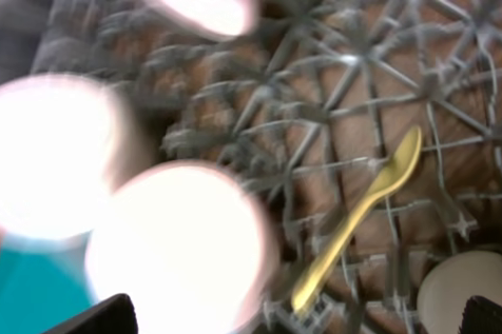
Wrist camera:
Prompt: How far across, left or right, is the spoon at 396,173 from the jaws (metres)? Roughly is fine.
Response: Looks like 0.07m right.

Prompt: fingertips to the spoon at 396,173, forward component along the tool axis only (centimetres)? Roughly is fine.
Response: I'd say 15cm.

